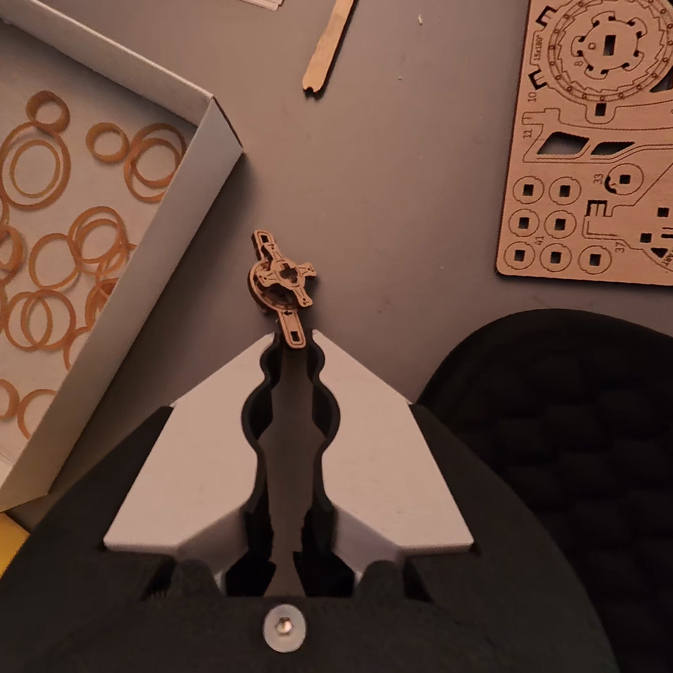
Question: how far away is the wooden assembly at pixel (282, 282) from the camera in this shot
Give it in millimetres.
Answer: 142 millimetres

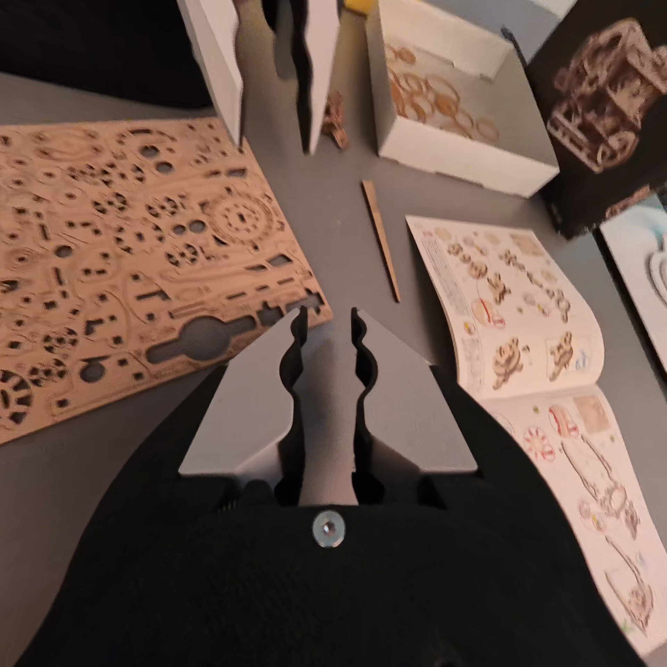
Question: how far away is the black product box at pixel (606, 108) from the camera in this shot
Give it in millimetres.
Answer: 238 millimetres

